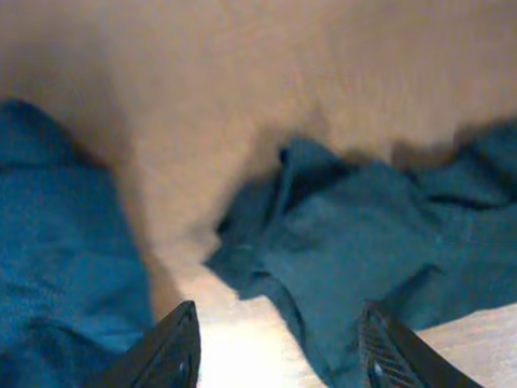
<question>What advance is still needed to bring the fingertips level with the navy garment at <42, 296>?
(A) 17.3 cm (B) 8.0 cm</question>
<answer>A</answer>
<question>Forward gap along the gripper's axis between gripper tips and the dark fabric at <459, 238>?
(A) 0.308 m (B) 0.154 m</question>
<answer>B</answer>
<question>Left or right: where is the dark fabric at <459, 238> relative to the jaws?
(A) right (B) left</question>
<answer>A</answer>
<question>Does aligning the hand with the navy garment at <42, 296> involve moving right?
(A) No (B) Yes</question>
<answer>A</answer>
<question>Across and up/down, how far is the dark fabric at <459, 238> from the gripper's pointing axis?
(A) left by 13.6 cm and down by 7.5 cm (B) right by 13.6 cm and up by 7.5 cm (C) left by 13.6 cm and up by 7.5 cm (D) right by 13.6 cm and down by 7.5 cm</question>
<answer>D</answer>
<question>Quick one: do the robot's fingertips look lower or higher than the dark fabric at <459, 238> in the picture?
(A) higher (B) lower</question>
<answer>B</answer>
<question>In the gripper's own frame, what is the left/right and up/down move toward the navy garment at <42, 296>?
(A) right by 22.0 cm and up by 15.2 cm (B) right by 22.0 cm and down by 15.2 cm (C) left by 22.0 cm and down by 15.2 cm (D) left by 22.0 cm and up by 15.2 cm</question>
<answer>C</answer>
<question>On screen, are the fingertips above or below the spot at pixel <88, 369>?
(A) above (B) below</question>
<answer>A</answer>
